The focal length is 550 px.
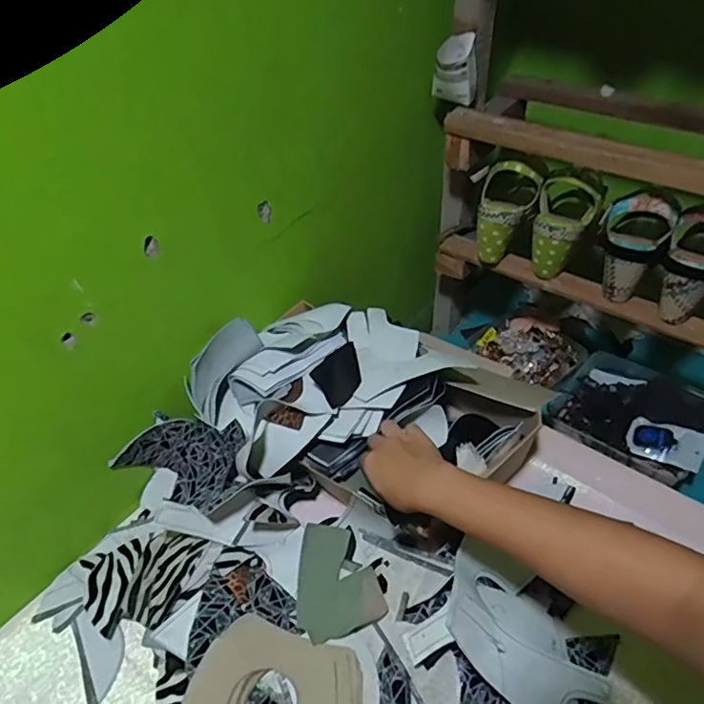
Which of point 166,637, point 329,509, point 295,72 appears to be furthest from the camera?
point 329,509

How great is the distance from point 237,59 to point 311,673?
1.933 ft

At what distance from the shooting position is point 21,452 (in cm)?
54.5

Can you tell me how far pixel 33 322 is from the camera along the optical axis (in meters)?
0.529

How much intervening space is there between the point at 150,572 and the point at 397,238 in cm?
64.9

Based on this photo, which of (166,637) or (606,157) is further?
(606,157)

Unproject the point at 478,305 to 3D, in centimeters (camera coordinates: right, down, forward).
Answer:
(28.0, -10.3, 121.4)

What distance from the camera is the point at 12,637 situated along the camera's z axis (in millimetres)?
564

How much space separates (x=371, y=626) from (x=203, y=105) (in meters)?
0.525

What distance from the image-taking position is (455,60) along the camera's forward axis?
756 millimetres

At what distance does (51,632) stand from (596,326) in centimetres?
102.1

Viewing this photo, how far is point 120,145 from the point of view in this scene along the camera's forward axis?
50.7cm

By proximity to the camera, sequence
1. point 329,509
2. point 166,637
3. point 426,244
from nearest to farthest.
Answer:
point 166,637 → point 329,509 → point 426,244

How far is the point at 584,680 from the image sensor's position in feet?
1.655

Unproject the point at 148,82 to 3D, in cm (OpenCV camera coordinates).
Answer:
(-18.2, -24.1, 49.0)

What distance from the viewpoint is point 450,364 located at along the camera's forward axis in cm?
61.3

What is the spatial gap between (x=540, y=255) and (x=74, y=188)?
58.1 cm

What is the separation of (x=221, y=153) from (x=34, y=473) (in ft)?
1.243

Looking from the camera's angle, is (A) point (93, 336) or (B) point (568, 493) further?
(B) point (568, 493)

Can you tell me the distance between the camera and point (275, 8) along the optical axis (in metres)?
0.539

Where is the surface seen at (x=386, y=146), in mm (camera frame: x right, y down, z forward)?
(54, -317, 845)

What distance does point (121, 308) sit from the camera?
0.574m

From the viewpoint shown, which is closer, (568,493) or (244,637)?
(244,637)
